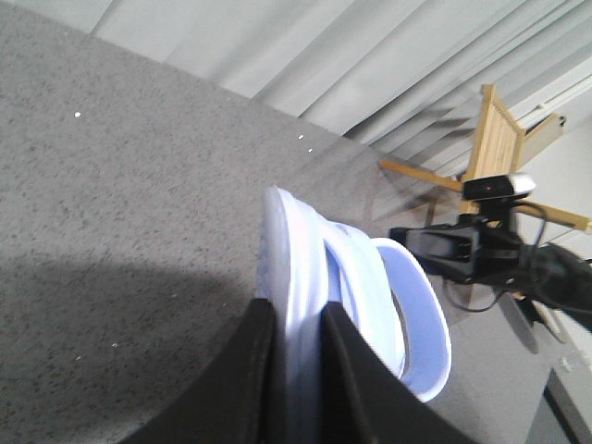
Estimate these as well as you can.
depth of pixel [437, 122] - 110.0 centimeters
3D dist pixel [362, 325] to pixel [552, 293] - 45.6 centimeters
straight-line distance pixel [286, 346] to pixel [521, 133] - 130.9 centimeters
